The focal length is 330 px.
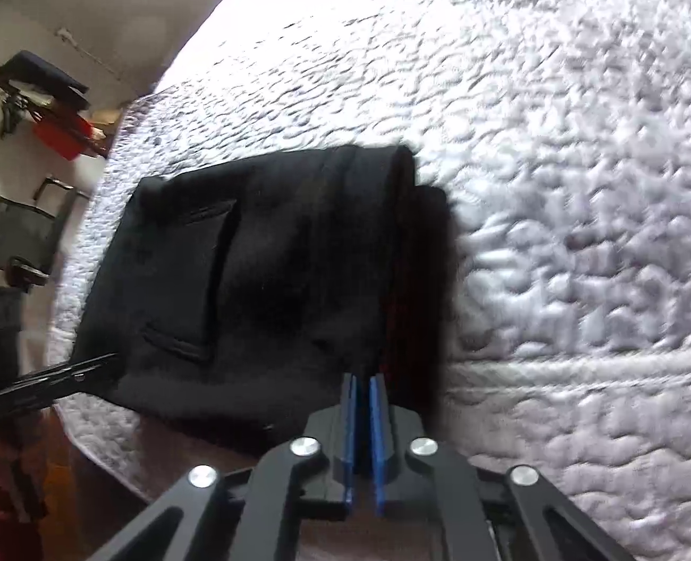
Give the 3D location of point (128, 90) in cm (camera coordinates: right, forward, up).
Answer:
(-180.5, 192.2, 160.9)

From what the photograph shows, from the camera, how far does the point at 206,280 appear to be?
18.2cm

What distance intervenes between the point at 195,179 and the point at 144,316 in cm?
10.5

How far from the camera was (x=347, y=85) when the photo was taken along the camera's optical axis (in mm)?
270

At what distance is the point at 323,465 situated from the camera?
0.073 metres

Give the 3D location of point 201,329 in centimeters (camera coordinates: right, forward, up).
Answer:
(-8.5, 17.8, -2.8)

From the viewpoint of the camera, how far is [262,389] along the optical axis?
0.151m

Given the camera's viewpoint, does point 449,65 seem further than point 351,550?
Yes

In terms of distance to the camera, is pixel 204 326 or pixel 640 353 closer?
pixel 640 353

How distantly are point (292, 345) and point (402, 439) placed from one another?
86mm

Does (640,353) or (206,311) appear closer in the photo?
(640,353)

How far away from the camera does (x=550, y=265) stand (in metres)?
0.146

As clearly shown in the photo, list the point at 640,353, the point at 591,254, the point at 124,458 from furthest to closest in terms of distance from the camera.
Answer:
the point at 124,458
the point at 591,254
the point at 640,353

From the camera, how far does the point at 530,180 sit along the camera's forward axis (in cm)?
16.0

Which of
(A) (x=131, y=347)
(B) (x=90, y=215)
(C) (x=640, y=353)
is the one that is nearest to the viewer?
(C) (x=640, y=353)

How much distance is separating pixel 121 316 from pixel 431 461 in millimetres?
251

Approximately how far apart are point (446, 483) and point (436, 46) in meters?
0.324

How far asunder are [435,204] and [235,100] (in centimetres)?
35.3

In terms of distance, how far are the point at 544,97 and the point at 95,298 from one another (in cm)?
39.2

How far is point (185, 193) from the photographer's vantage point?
0.216 meters

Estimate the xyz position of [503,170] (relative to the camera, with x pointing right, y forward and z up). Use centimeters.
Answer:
(9.2, 16.9, 6.7)

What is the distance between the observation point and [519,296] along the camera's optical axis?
15.0 cm

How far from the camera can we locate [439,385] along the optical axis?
0.158 meters
